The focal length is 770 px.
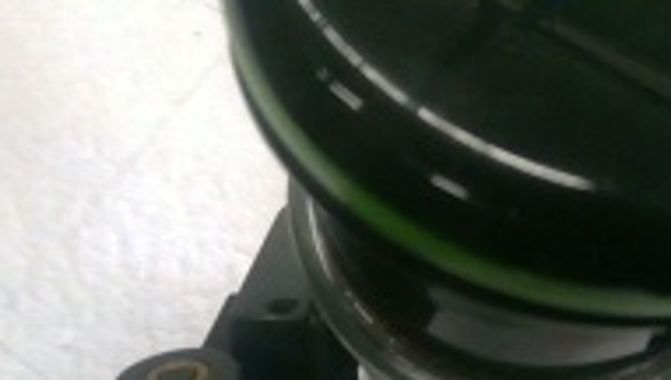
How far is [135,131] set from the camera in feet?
0.62

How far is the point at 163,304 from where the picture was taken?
0.17 metres

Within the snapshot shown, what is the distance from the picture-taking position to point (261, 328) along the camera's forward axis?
0.08 metres

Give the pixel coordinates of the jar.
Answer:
[598, 47]

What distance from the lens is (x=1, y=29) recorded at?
0.21 m

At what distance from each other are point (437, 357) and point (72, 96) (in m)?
0.15

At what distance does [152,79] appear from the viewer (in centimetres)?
19.5

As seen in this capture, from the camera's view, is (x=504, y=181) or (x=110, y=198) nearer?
(x=504, y=181)

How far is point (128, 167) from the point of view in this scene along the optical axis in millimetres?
184

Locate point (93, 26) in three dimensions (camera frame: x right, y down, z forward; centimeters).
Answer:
(-6.1, -4.2, 20.4)

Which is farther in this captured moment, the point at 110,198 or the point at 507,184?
the point at 110,198

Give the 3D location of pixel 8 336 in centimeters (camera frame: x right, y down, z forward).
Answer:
(-6.8, 3.1, 16.9)

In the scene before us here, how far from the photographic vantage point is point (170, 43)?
19.9 cm

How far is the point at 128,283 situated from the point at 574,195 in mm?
140

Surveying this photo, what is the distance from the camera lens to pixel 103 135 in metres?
0.19

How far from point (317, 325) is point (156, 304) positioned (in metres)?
0.10
